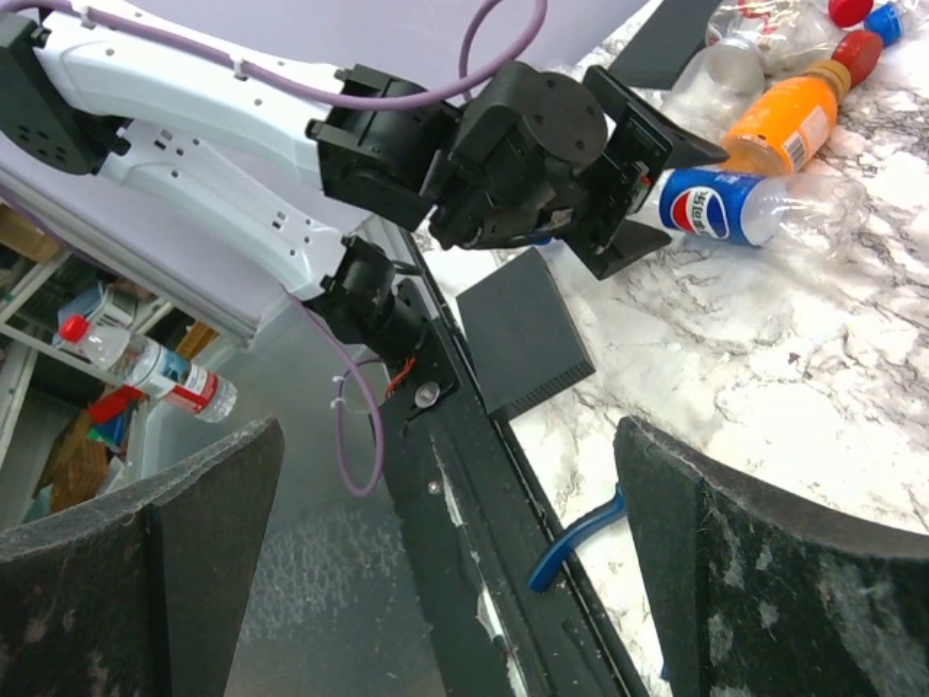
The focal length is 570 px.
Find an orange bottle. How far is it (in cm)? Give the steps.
Pixel: (788, 124)
Endpoints: (762, 96), (818, 149)
Size in the image = sqrt((818 - 762)^2 + (149 - 96)^2) = 77 px
Real size ≈ 6.1 cm
Depth = focal length * real size / size in the image = 570 * 6.1 / 77 = 45.2 cm
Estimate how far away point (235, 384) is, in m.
0.835
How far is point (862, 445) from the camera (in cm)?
35.1
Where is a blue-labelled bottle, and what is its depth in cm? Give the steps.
Pixel: (714, 204)
Endpoints: (746, 244), (751, 175)
Size in the image = sqrt((751 - 746)^2 + (244 - 175)^2) = 69 px
Real size ≈ 5.2 cm
Depth = focal length * real size / size in the image = 570 * 5.2 / 69 = 43.0 cm
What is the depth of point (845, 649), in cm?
6.1
